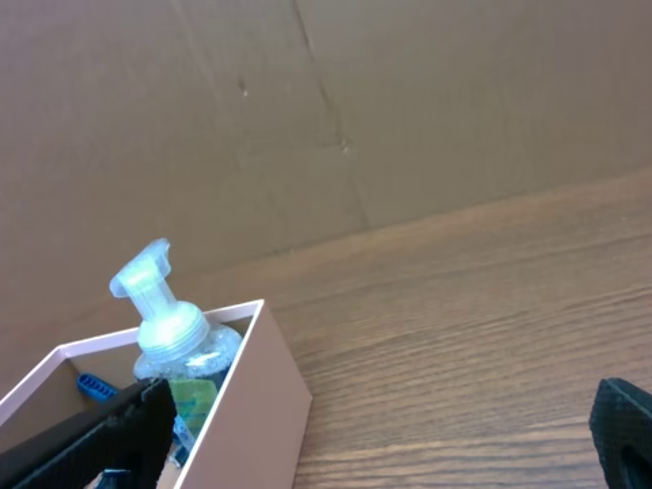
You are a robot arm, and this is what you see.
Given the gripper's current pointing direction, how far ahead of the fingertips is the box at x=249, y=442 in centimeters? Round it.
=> 12 cm
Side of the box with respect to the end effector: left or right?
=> left
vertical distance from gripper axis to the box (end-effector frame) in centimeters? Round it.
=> down by 15 cm
